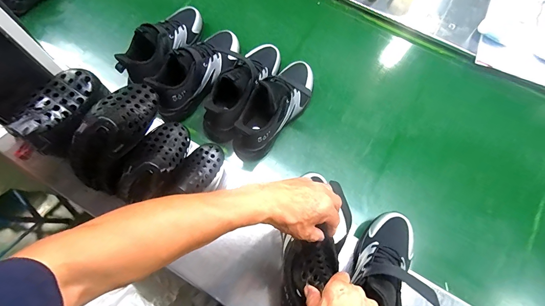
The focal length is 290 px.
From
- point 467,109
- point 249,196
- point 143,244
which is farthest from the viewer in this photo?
point 467,109

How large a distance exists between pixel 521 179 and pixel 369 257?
0.43 metres

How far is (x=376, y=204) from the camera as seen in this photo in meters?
0.64

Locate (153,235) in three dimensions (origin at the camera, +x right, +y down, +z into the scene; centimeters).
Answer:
(-12.0, 8.3, 29.6)

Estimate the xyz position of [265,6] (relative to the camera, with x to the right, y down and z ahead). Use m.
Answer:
(-0.020, -0.414, 0.829)

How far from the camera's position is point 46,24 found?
78.2 centimetres

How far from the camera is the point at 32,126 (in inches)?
16.65

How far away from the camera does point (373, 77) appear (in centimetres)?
72.6

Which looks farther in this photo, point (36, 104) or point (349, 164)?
point (349, 164)

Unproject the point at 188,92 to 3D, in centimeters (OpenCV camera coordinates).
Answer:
(-18.4, -13.2, 64.3)

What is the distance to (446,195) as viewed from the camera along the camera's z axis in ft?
2.07

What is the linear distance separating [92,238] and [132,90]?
28.0 cm

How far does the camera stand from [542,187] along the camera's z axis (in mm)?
645

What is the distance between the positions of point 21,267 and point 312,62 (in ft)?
2.24

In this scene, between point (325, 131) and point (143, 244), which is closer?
point (143, 244)

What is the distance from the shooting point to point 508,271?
0.59 metres

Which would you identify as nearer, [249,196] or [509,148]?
[249,196]

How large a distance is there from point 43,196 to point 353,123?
3.958 ft

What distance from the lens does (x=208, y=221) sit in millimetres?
323

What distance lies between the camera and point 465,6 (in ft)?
2.64

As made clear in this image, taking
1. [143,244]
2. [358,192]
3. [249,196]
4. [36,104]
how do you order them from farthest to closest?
[358,192]
[36,104]
[249,196]
[143,244]

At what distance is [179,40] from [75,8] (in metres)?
0.36

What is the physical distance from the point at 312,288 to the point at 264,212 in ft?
0.47
